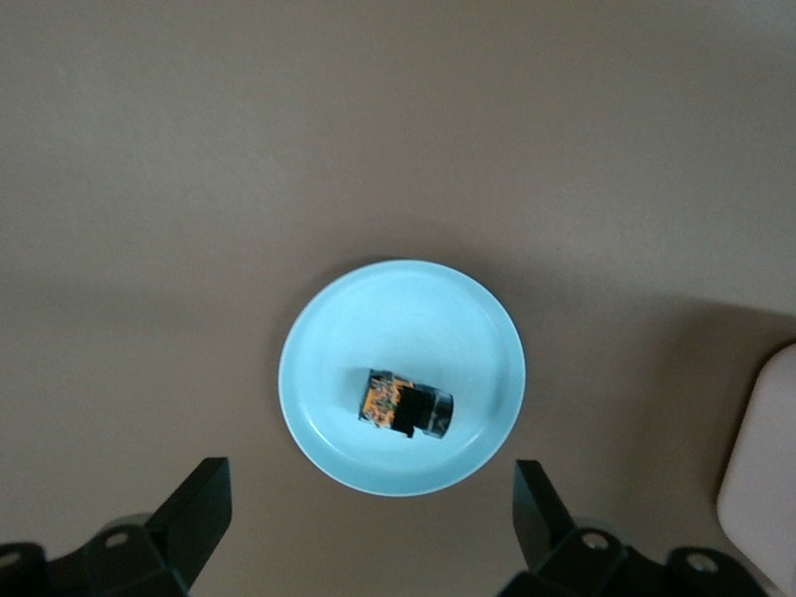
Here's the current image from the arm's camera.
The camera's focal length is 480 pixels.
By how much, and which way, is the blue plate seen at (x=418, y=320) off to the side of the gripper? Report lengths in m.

0.023 right

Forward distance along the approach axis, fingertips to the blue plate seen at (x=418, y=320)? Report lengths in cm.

21.0

